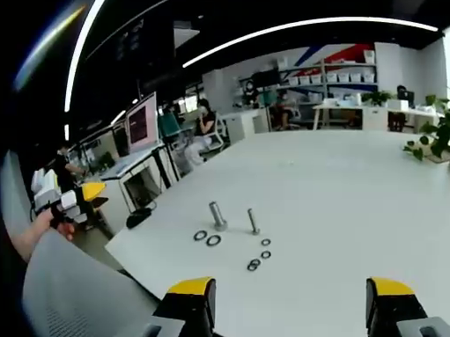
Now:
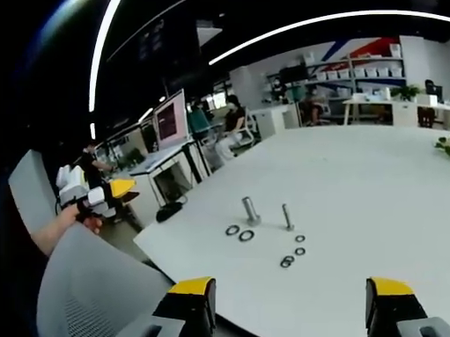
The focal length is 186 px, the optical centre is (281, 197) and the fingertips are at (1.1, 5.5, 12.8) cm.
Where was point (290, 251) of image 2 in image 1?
[256, 254]
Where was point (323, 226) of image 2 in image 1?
[289, 230]
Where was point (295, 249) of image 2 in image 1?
[261, 253]
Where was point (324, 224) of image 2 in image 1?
[290, 228]
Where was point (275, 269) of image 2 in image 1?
[242, 273]
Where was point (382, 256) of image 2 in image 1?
[351, 258]
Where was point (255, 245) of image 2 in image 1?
[222, 249]
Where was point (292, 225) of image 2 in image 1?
[258, 229]
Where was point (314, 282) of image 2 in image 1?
[281, 285]
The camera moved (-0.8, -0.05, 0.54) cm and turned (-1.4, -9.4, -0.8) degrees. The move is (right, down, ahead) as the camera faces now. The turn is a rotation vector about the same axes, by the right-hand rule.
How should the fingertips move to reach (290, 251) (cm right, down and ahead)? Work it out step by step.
Match in image 1: (256, 254)
Lens distortion: small
Corrected for the turn = (256, 254) rotated by (1.4, 9.4, 0.8) degrees = (286, 248)
Shift in x = 286 - 290 = -4 px, too small to triangulate
Depth by eye ≈ 33.7 cm
Right of the camera ≈ 1.5 cm
Down from the camera ≈ 9.9 cm
From the fingertips = (right, down, depth) - fingertips = (1.5, 9.9, 33.7) - (1.1, 5.5, 12.8) = (0.4, 4.4, 20.9) cm
If I closed now, would that point be between the fingertips? no
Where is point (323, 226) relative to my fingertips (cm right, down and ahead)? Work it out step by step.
Match in image 1: (289, 230)
Lens distortion: small
Corrected for the turn = (289, 230) rotated by (1.4, 9.4, 0.8) degrees = (320, 226)
Shift in x = 320 - 323 = -3 px, too small to triangulate
Depth by eye ≈ 37.2 cm
Right of the camera = (x - centre x) · depth / focal length = (323 - 281) · 37.2 / 186 = 8.4 cm
Down from the camera = (y - centre y) · depth / focal length = (226 - 197) · 37.2 / 186 = 5.8 cm
From the fingertips = (right, down, depth) - fingertips = (8.4, 5.8, 37.2) - (1.1, 5.5, 12.8) = (7.3, 0.3, 24.4) cm
If I closed now, would that point be between the fingertips? no
